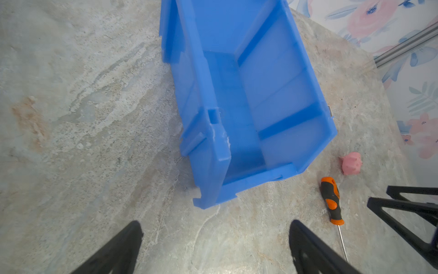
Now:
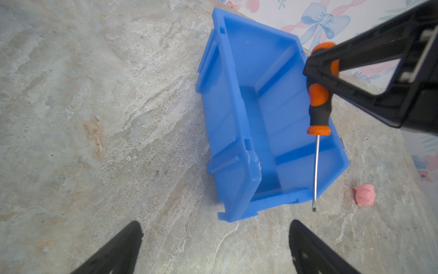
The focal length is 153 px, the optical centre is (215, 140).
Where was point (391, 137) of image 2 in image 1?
[378, 103]
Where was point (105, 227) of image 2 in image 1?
[55, 229]
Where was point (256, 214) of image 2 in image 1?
[236, 195]
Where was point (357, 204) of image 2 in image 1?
[343, 173]
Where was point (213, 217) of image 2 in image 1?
[190, 203]
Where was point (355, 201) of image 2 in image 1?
[342, 171]
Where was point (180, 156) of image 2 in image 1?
[147, 139]
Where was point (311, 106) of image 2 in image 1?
moved
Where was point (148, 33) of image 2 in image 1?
out of view
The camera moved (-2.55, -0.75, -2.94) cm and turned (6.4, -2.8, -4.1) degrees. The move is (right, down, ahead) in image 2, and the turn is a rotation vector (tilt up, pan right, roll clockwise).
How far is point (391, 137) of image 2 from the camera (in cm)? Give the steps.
Match in image 1: (378, 103)
Lens distortion: small
With the camera's turn undone = (378, 103) rotated by (-6.4, 2.8, 4.1) degrees = (394, 131)
Parallax in y = 131 − 137 = -6 px, too small to triangulate
Depth by eye ≈ 49.7 cm
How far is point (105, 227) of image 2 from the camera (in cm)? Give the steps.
Match in image 1: (55, 229)
Lens distortion: small, but non-square pixels can throw off triangulation
Depth by eye ≈ 17.2 cm
